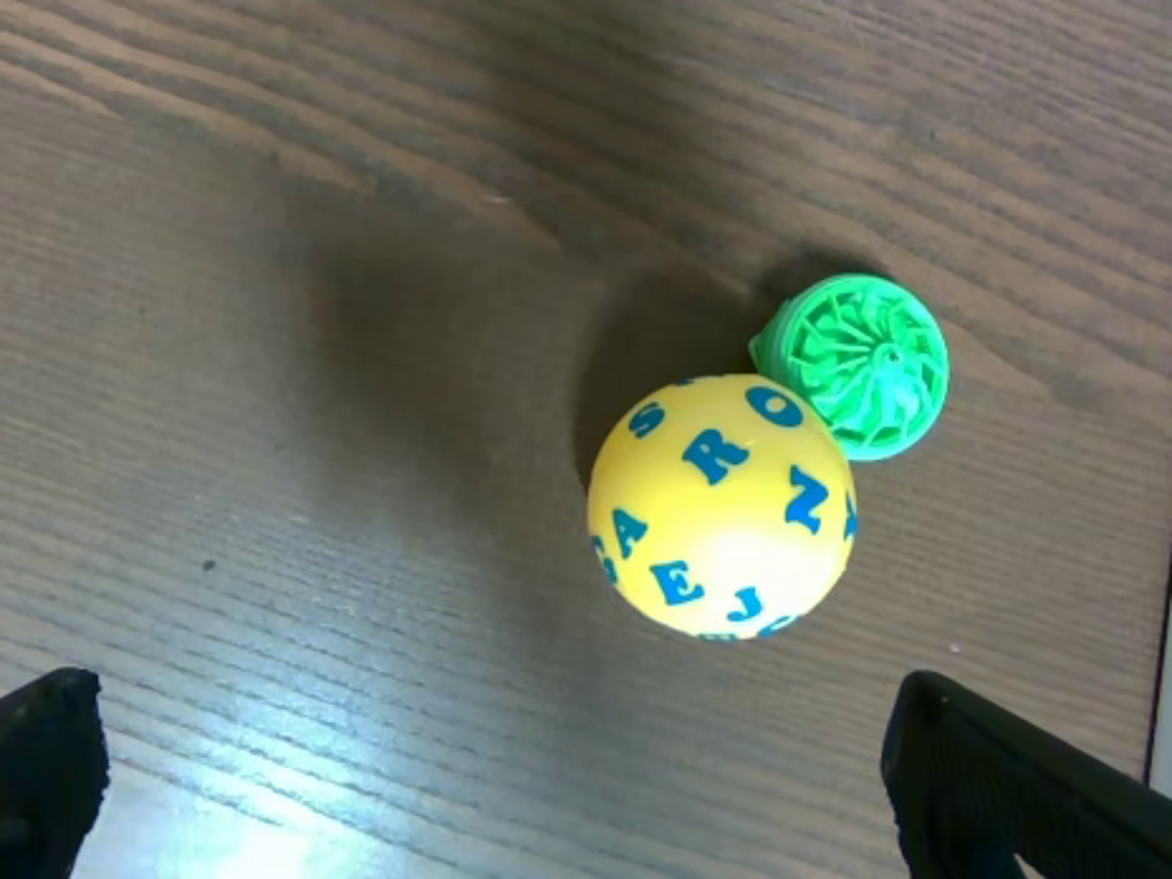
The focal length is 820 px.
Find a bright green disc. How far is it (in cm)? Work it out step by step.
Pixel: (849, 347)
Opposite edges: (798, 295), (930, 424)
Apparent span = √((930 - 798)² + (424 - 295)²) = 185 px
Physical span ≈ 5.0 cm
Distance from the camera = focal length × physical span / apparent span = 820 × 5.0 / 185 = 22.2 cm
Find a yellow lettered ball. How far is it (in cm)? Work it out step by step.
Pixel: (721, 478)
Opposite edges: (589, 506), (855, 506)
Apparent span = 855 - 589 = 266 px
Physical span ≈ 6.1 cm
Distance from the camera = focal length × physical span / apparent span = 820 × 6.1 / 266 = 18.8 cm
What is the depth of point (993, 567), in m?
0.250
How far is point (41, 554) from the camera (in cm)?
22.7
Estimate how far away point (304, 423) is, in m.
0.235
